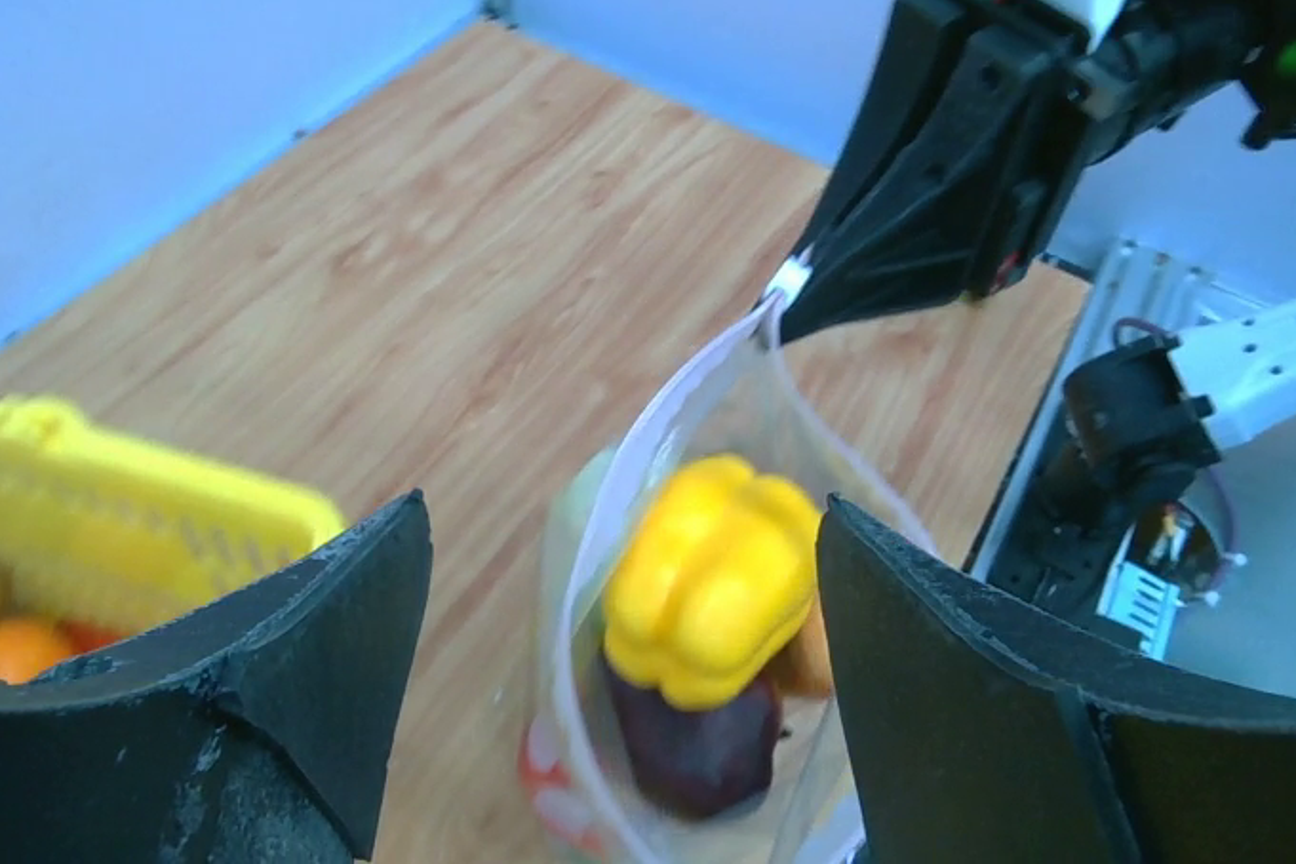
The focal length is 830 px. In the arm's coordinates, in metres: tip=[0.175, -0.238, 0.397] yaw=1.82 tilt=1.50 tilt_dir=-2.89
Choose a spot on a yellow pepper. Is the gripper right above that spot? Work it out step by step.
Yellow pepper: at (708, 596)
Going straight down, the gripper lands at: (615, 837)
Error right in the picture ≈ 0.029 m
Error up in the picture ≈ 0.031 m
Picture right, in the arm's axes = (cos(yaw), sin(yaw)) = (cos(1.82), sin(1.82)) = (-0.247, 0.969)
Picture up, in the arm's axes = (-sin(yaw), cos(yaw)) = (-0.969, -0.247)
Move = error right * picture right + error up * picture up = 0.029 * (-0.247, 0.969) + 0.031 * (-0.969, -0.247) = (-0.037, 0.020) m
Goal = tip + move = (0.175, -0.238) + (-0.037, 0.020) = (0.138, -0.218) m
Distance to move = sqrt((-0.037)^2 + 0.020^2) = 0.042 m
Lined up (within 0.02 m)? 0.042 >= 0.02, so no
